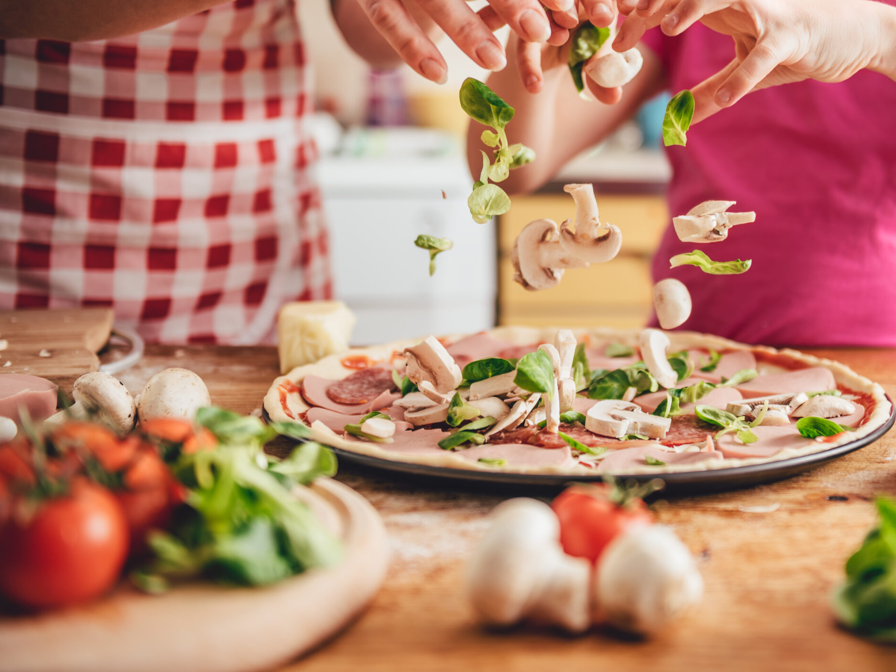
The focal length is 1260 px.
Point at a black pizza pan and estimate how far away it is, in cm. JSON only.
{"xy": [565, 480], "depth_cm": 57.7}
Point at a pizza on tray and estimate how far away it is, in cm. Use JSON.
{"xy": [581, 400], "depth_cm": 72.9}
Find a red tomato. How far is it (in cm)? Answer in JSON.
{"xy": [595, 518], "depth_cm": 49.2}
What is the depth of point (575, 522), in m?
0.495
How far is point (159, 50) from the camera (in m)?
0.981
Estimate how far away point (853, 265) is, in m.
0.993
